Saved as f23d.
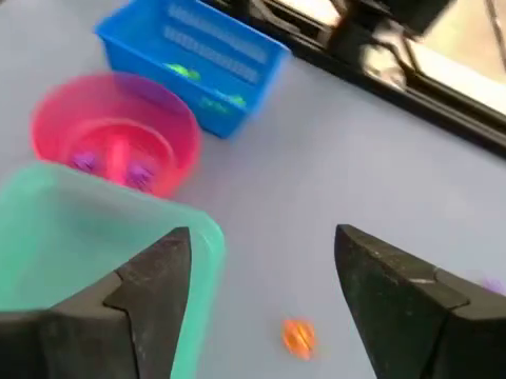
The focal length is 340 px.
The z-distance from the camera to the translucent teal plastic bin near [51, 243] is two hundred thirty-two millimetres.
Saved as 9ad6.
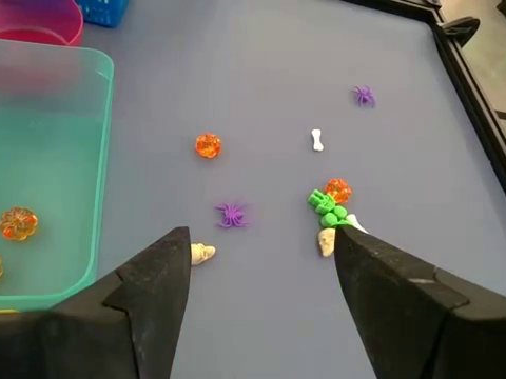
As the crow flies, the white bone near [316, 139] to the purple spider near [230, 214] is one hundred thirty-two millimetres.
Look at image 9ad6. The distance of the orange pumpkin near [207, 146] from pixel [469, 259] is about two hundred sixty-three millimetres.
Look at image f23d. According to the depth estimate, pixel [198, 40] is three hundred sixty-six millimetres from the camera.
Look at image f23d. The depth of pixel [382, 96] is four hundred sixty-three millimetres.
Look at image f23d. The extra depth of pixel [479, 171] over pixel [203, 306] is two hundred fifty-five millimetres.
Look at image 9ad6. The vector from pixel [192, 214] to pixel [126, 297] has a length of two hundred sixteen millimetres.
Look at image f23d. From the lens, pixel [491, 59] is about two thousand seven hundred sixty-six millimetres away.
